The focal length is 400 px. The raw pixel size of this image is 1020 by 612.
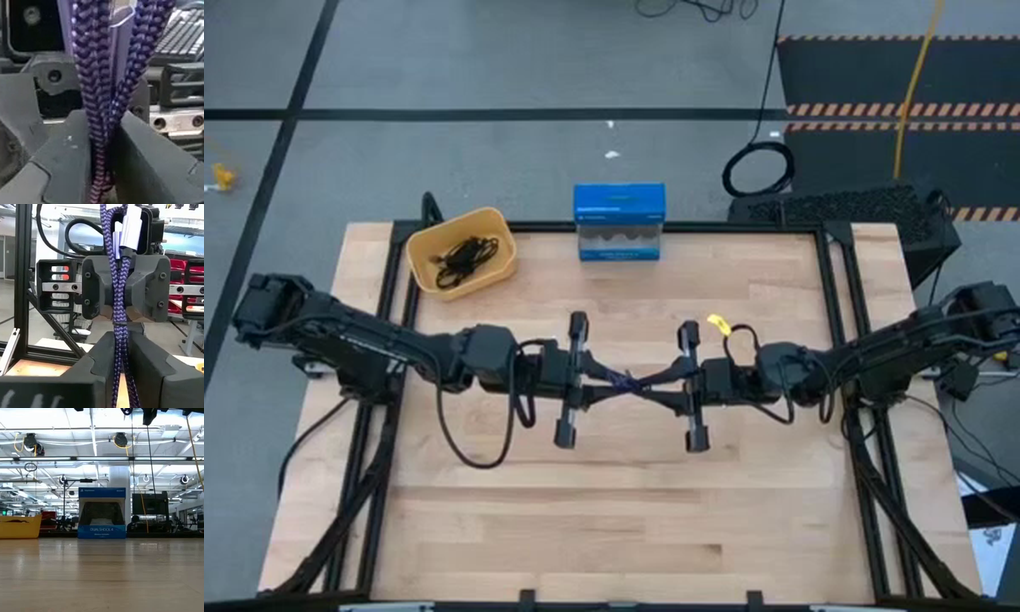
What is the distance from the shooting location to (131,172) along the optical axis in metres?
0.08

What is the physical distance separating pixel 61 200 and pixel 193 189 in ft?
0.07

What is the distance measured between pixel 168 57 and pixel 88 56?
77.7 centimetres

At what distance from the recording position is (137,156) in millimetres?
80

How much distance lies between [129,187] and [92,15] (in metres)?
0.04

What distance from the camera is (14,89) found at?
0.16 m

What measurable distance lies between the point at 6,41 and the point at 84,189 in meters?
0.14

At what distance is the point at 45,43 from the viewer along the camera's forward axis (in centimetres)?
20.3

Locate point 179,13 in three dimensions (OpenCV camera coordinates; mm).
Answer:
(230, -269, 1212)

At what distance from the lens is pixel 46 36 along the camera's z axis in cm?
20.1

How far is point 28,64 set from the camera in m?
0.20

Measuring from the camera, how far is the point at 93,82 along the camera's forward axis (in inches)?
3.57

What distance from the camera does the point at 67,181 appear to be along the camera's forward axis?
6.9 centimetres

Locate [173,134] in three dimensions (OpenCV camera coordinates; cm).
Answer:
(3.5, 1.6, 20.8)

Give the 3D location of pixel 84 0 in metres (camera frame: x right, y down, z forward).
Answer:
(-0.004, -0.021, 0.081)

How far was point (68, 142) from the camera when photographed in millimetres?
85
